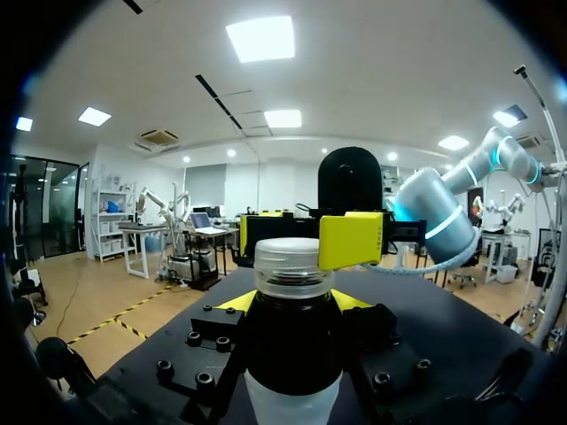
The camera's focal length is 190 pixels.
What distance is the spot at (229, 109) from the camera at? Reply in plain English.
Roughly 7.0 feet from the viewpoint.
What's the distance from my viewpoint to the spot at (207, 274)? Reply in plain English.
Close to 7.0 feet.
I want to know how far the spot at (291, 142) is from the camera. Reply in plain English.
It's about 10.4 feet away.
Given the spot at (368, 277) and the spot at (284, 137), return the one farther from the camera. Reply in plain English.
That would be the spot at (284, 137).
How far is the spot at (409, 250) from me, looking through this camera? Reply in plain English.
13.8 feet, roughly.
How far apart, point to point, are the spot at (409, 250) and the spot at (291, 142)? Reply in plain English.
Estimated: 13.1 feet.
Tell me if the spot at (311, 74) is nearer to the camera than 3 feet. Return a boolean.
False
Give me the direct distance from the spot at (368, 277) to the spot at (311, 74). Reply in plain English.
My estimate is 6.2 feet.
